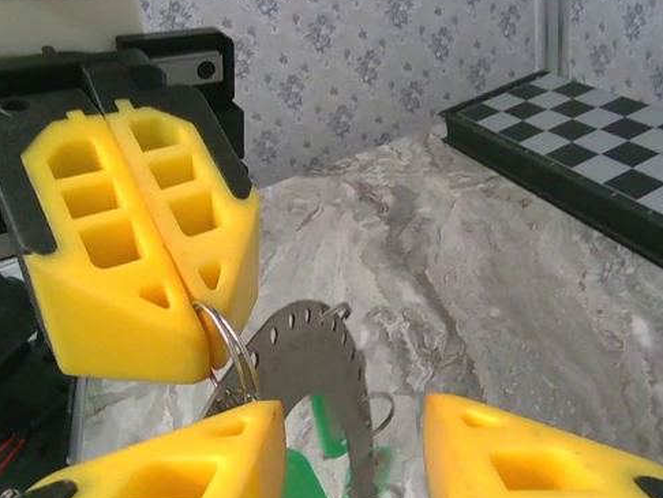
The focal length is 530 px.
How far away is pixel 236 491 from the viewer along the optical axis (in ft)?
0.212

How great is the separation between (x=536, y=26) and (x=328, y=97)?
0.347 m

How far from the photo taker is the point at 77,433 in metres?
0.461

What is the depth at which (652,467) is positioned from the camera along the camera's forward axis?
66 mm

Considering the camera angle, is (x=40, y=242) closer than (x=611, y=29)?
Yes

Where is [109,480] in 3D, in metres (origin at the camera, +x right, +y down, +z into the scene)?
(-0.027, 0.029, 0.068)

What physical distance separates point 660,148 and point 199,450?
1.934 feet

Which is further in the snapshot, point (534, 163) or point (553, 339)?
point (534, 163)

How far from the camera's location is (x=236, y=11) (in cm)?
65.4

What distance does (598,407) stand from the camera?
37.3 centimetres

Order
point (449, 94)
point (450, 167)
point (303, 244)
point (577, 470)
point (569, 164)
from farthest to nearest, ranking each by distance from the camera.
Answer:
1. point (449, 94)
2. point (450, 167)
3. point (303, 244)
4. point (569, 164)
5. point (577, 470)

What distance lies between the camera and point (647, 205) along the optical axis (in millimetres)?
464

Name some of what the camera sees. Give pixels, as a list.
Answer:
- green key (315, 494)
- keyring (248, 373)

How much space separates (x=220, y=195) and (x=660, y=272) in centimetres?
45.6

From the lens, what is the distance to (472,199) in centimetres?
60.0

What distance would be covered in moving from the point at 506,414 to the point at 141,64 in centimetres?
12.1

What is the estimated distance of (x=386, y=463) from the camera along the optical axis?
0.379 meters

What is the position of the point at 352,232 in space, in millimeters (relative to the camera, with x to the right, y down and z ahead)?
(24, -19, 605)
